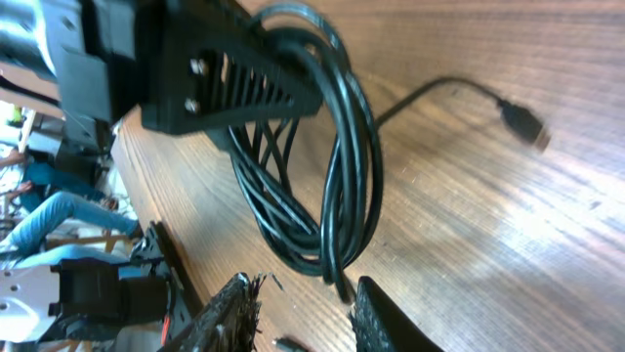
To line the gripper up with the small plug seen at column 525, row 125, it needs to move 15.3 centimetres right.
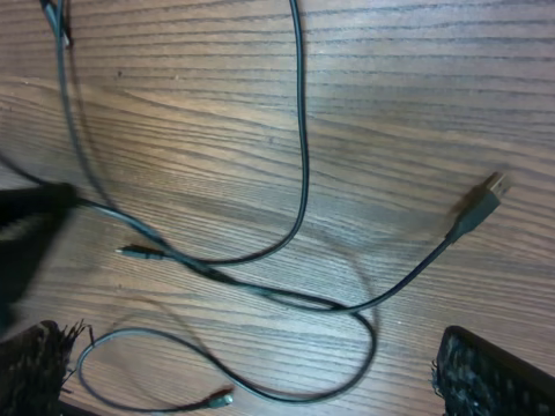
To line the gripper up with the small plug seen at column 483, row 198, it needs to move 13.7 centimetres right.
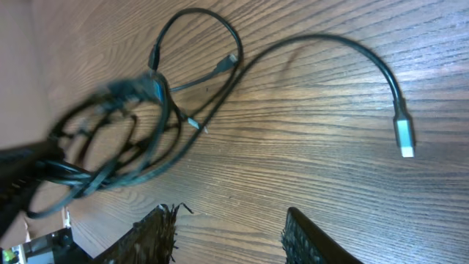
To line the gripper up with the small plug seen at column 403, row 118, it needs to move 12.6 centimetres right.
